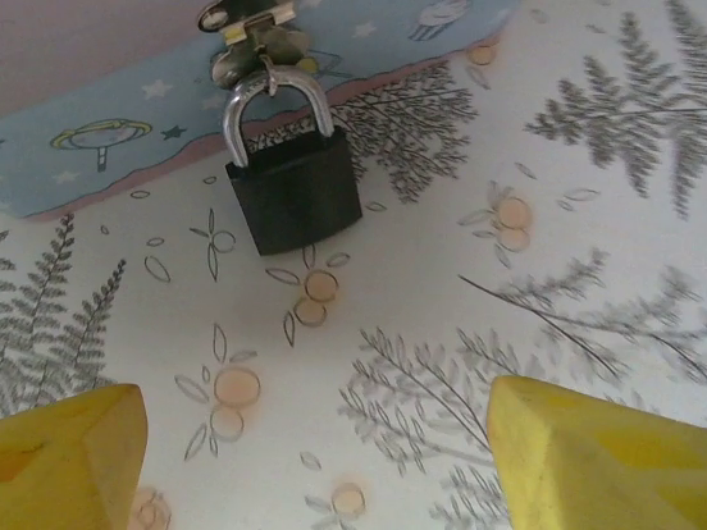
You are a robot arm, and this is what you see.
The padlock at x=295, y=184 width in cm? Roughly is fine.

3 cm

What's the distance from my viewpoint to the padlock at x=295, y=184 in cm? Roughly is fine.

13 cm

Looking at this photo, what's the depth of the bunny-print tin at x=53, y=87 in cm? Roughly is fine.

9 cm

